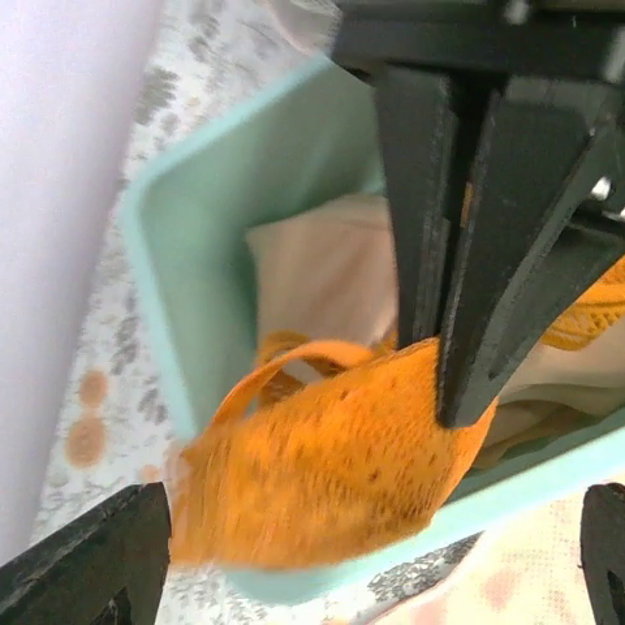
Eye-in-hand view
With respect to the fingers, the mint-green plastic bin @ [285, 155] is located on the left.
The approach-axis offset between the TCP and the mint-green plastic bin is 241 mm.
